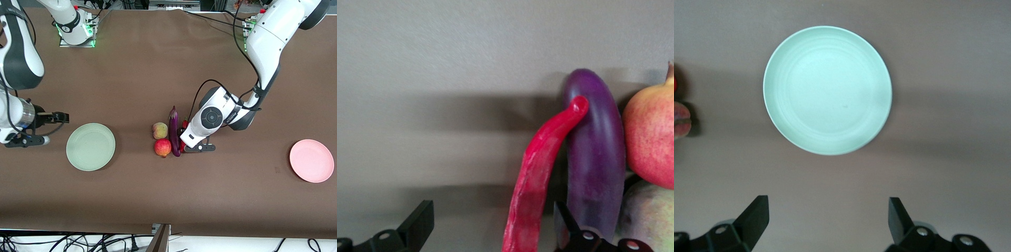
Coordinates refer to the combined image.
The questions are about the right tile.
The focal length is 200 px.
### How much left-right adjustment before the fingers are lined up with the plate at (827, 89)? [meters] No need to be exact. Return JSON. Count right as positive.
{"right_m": -0.02}

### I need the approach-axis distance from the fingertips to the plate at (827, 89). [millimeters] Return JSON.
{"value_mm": 221}

